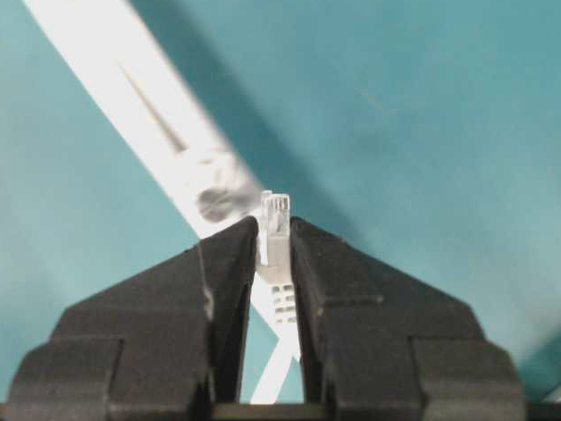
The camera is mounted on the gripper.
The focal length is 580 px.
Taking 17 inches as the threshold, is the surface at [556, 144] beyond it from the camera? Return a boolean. false
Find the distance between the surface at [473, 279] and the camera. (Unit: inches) 10.5
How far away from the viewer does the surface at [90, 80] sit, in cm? 23.1
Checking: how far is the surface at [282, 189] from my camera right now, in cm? 26.7
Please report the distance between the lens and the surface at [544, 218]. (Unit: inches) 10.5
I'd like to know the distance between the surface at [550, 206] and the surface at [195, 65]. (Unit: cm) 17.7
